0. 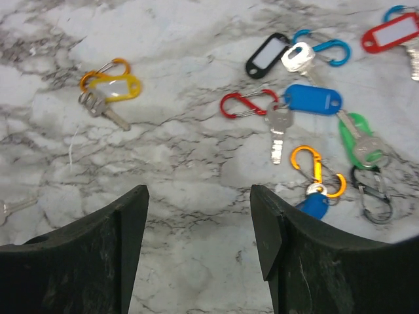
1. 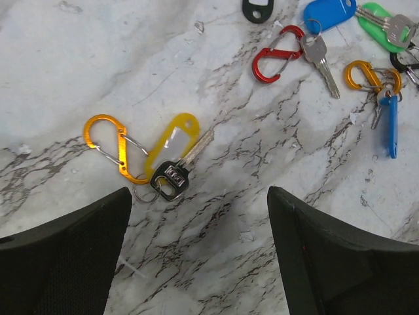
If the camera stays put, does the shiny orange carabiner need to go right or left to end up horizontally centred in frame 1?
Right

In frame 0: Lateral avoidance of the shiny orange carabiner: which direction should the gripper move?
Left

